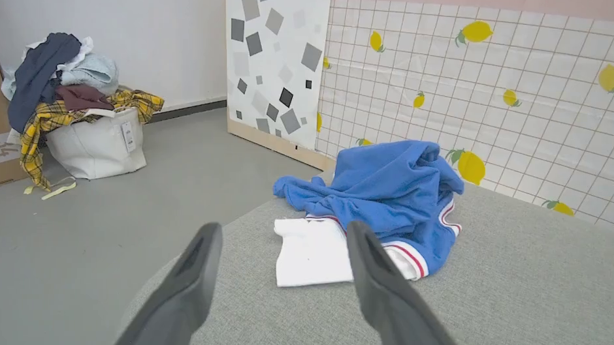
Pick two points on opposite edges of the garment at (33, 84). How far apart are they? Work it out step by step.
Real size: about 37.6 cm
Endpoints: (12, 127), (61, 33)
Apparent size = sqrt((61 - 12)^2 + (127 - 33)^2) = 106 px
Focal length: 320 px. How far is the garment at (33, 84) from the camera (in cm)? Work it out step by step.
Depth = focal length * real size / apparent size = 320 * 37.6 / 106 = 113.5 cm
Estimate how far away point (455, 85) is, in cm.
90.1
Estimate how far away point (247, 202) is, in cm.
116.7
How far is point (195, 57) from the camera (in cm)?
182.3
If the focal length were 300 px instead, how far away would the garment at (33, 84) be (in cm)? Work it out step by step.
Depth = focal length * real size / apparent size = 300 * 37.6 / 106 = 106.4 cm
